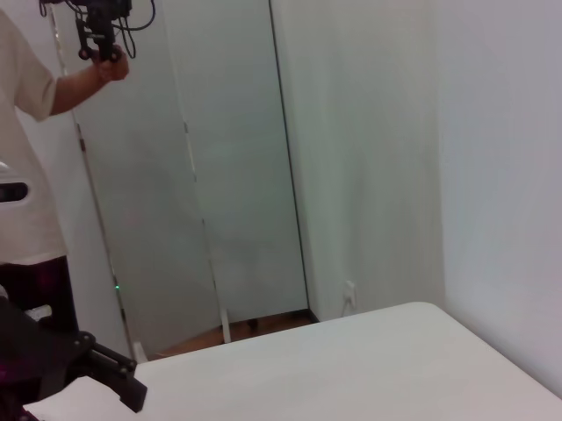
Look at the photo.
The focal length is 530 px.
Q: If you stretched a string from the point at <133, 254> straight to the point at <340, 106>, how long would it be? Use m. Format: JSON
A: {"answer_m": 1.09}
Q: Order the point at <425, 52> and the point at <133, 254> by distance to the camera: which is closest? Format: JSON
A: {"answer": "point at <425, 52>"}
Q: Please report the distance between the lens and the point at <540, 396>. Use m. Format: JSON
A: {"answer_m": 0.58}
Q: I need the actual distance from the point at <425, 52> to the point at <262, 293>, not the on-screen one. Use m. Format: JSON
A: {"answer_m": 1.44}
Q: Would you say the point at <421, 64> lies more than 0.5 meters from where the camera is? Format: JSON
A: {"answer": true}
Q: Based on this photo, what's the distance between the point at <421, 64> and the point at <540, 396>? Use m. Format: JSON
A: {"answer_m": 0.58}
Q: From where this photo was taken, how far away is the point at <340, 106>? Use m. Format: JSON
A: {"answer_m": 1.36}
